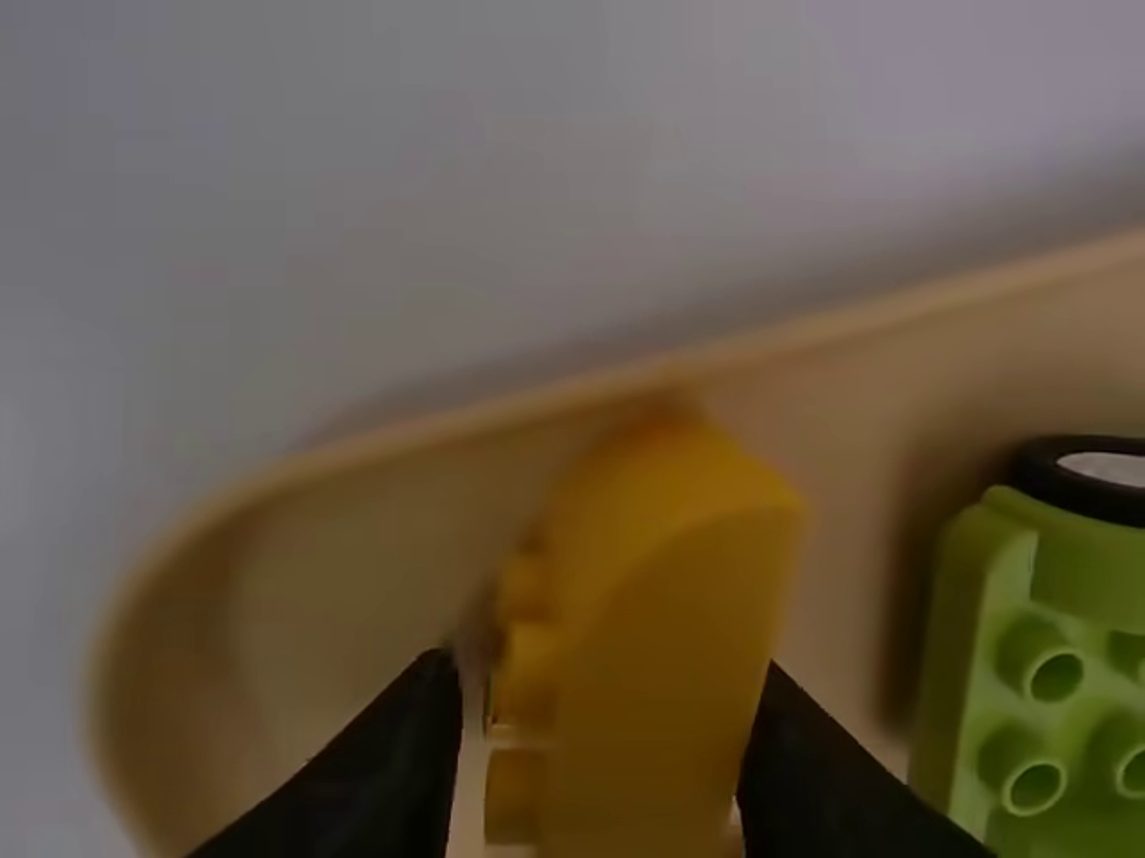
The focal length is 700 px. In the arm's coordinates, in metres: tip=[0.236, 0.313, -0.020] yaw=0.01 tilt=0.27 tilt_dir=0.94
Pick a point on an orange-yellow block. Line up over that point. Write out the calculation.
Orange-yellow block: at (664, 660)
Going straight down, the gripper lands at: (591, 688)
Offset right in the picture ≈ 0.004 m
Offset up in the picture ≈ 0.018 m
Picture right, in the arm's axes = (cos(yaw), sin(yaw)) = (cos(0.01), sin(0.01)) = (1.000, 0.010)
Picture up, in the arm's axes = (-sin(yaw), cos(yaw)) = (-0.010, 1.000)
Move = offset right × picture right + offset up × picture up = 0.004 × (1.000, 0.010) + 0.018 × (-0.010, 1.000) = (0.004, 0.018) m
Target = tip + move = (0.236, 0.313) + (0.004, 0.018) = (0.240, 0.331) m
Length of the move = √(0.004² + 0.018²) = 0.018 m
Already lined up (within 0.02 m)? 0.018 < 0.02, so yes
